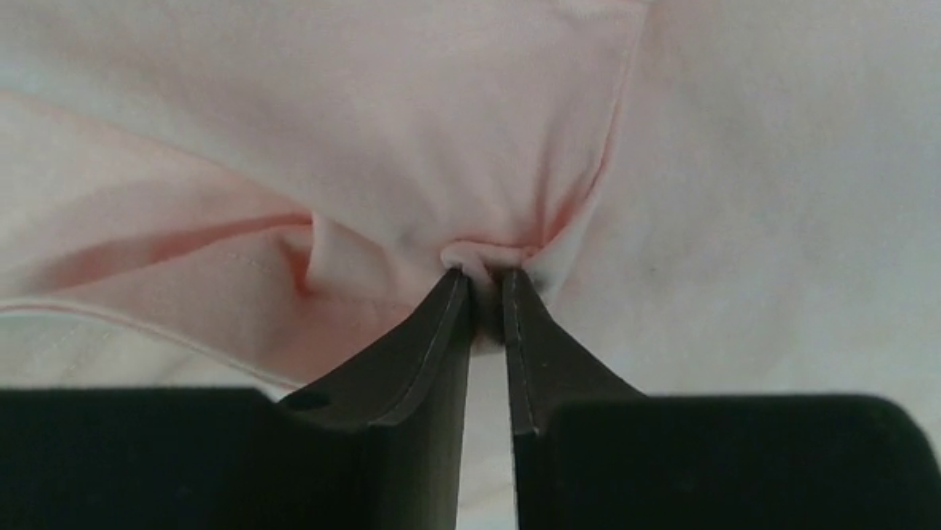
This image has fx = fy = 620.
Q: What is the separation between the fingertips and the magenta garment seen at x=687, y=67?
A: 6.7cm.
